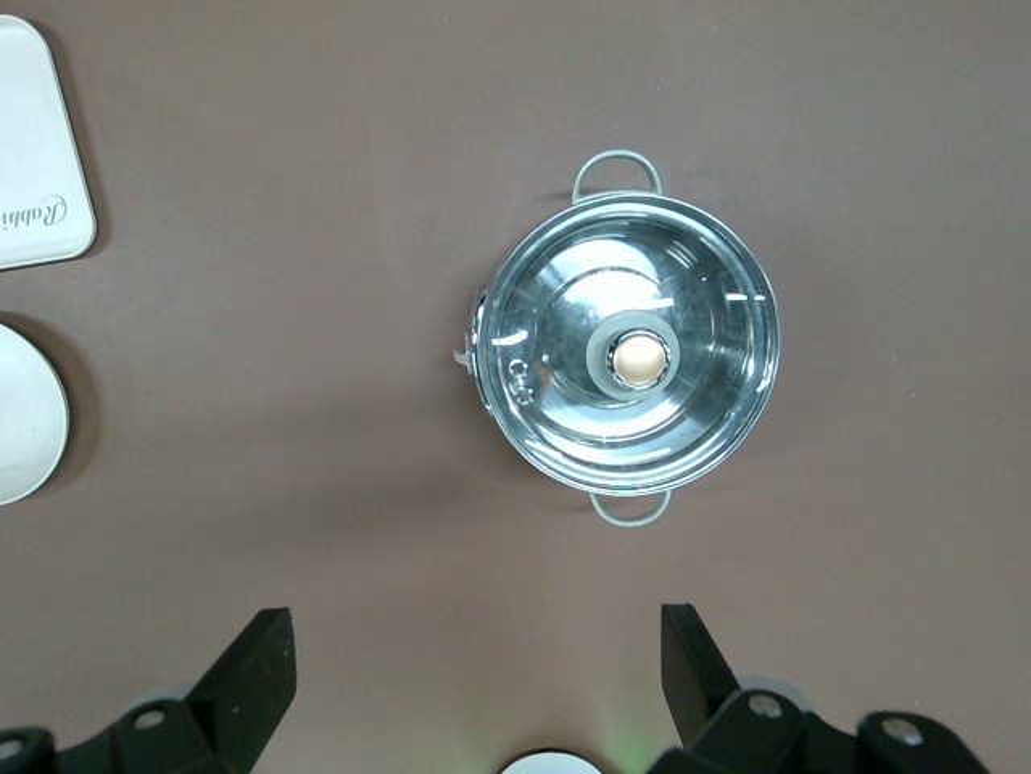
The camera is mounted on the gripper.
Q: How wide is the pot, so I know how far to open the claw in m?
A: Approximately 0.238 m.
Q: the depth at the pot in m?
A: That's 0.445 m.
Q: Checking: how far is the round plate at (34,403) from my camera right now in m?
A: Estimated at 0.631 m.
